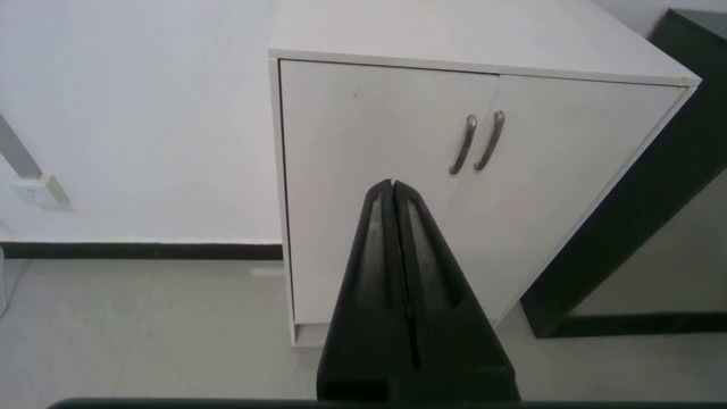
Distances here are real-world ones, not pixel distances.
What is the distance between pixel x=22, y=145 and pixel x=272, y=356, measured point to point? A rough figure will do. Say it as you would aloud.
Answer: Six hundred sixty-one millimetres
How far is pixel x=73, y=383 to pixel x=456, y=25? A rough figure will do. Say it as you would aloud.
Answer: Nine hundred ninety-four millimetres
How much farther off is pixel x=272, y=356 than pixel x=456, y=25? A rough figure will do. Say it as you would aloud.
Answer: Four hundred forty millimetres
